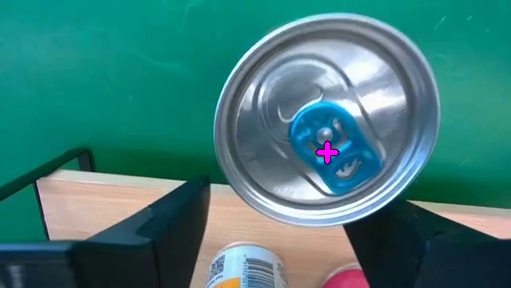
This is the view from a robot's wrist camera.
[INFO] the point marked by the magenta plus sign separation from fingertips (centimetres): 4.0
